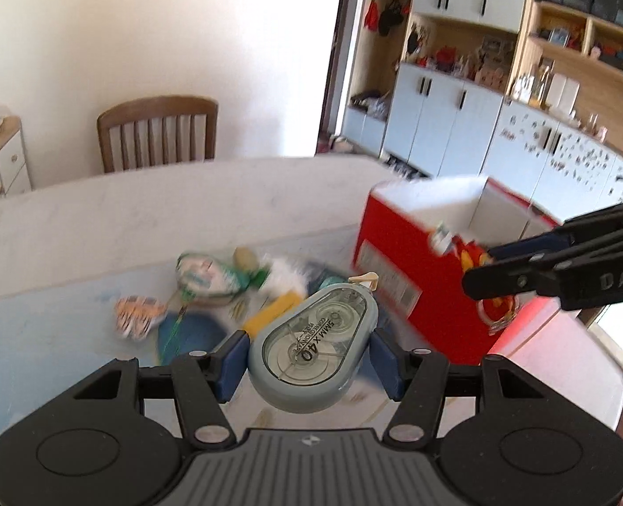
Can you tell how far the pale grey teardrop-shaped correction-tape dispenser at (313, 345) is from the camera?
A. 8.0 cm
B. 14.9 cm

B. 14.9 cm

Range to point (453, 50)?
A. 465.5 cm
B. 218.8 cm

B. 218.8 cm

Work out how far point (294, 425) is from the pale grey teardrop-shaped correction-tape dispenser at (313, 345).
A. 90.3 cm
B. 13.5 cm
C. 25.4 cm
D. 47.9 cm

B. 13.5 cm

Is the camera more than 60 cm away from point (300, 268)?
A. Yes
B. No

B. No

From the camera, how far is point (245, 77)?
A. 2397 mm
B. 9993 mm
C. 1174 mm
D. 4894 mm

C. 1174 mm

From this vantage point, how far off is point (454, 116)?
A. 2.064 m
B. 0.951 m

A. 2.064 m

